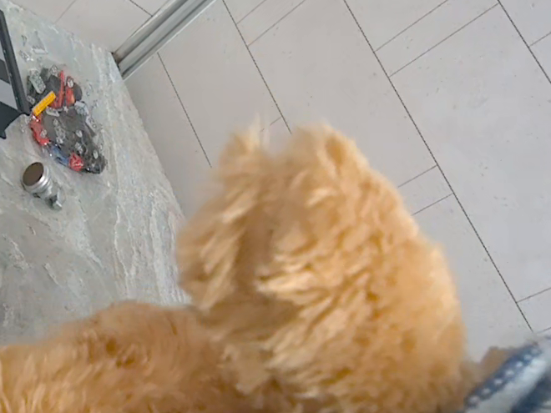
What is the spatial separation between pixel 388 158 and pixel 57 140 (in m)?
0.435

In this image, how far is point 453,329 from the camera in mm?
123

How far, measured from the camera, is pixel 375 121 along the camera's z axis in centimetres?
80.8

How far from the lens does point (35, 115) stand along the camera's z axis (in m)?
0.549

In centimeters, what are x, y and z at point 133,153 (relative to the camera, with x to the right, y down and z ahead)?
(-19.4, -6.6, 74.8)

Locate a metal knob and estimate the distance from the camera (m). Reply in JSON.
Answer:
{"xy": [37, 178], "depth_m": 0.488}

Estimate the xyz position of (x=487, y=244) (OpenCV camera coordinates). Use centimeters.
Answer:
(23.7, 4.9, 76.2)

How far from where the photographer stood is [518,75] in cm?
76.5

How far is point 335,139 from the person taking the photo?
0.116 metres

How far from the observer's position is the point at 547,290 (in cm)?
74.3

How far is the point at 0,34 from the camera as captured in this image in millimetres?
515

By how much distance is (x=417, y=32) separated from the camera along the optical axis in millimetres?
800
